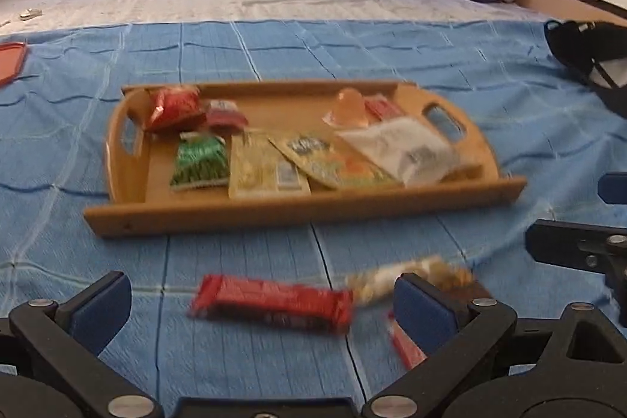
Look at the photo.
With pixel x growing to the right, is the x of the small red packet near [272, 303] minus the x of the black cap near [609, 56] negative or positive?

negative

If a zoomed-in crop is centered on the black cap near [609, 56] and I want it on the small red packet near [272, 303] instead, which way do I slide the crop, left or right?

left

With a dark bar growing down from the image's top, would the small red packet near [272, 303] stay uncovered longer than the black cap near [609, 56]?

yes

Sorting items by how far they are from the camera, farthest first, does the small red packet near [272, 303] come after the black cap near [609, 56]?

yes

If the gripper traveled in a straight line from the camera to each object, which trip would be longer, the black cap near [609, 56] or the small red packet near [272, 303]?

the black cap

